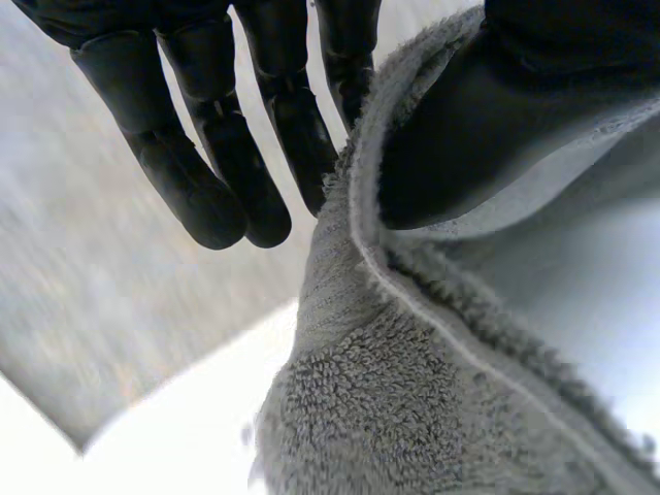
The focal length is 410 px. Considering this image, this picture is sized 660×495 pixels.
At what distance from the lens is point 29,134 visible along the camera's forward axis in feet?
1.440

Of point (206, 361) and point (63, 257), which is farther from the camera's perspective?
point (206, 361)

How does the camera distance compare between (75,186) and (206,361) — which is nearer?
(75,186)

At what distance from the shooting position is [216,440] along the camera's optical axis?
0.400 meters

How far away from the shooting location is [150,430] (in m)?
0.473

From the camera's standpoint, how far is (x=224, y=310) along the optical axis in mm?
553

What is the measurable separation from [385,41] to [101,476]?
0.635 m

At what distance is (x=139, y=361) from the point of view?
1.737 feet

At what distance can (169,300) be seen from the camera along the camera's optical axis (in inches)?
20.72

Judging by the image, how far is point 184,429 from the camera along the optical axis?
1.451ft

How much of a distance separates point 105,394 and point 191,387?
0.382 feet

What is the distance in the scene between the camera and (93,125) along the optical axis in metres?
0.457

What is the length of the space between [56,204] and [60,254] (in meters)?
0.058

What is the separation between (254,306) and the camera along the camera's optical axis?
566 millimetres

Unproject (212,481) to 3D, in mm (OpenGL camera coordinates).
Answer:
(-104, -203, -354)

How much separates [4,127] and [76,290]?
19.4cm

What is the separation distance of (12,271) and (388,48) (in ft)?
1.786

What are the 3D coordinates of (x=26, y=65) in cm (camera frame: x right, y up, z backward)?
(-32.3, 19.7, -42.5)

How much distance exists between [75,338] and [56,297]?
0.187 ft

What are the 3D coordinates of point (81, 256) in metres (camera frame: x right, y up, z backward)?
(-0.298, -0.006, -0.481)

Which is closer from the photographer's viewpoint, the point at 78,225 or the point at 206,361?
the point at 78,225
